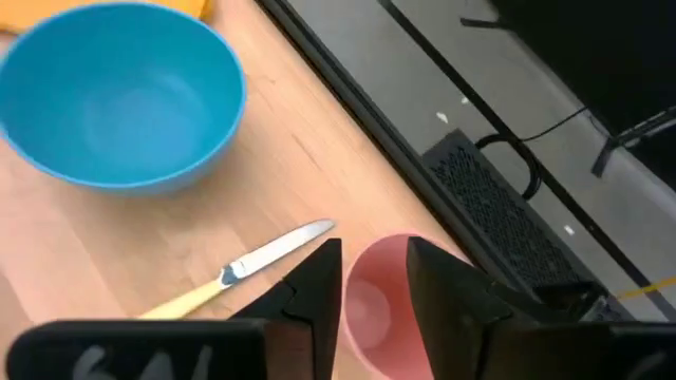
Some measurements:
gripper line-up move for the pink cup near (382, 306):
25 mm right; 132 mm down.
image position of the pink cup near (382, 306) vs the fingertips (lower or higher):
Lower.
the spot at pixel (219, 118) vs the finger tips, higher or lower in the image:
Higher.
